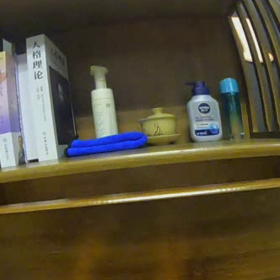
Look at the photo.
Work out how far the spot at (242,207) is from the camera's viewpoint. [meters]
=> 0.123 m
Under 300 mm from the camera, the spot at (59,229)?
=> Yes
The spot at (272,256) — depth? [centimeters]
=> 12.1 cm
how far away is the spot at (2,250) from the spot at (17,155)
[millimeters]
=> 354 mm
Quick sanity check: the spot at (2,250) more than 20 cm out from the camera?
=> No
